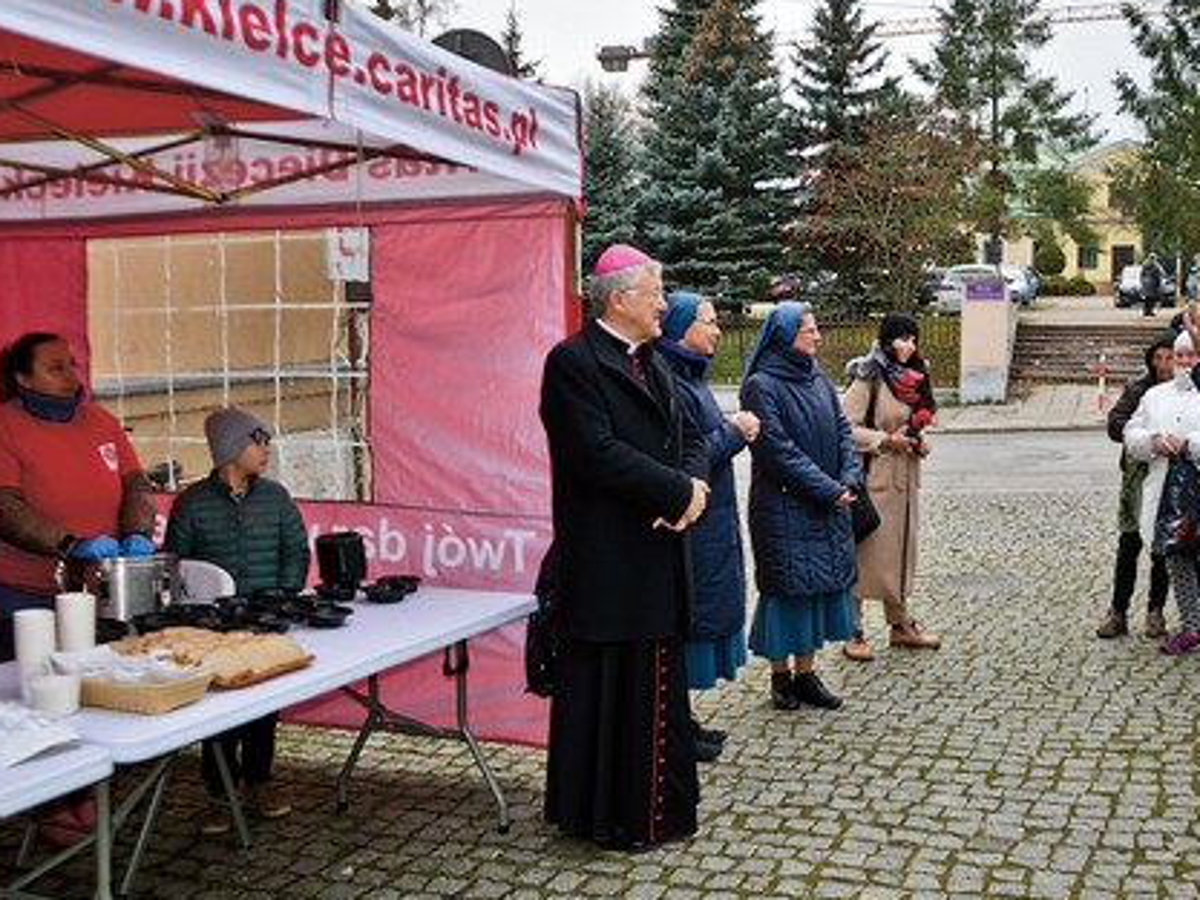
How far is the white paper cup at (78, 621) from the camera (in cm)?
353.9
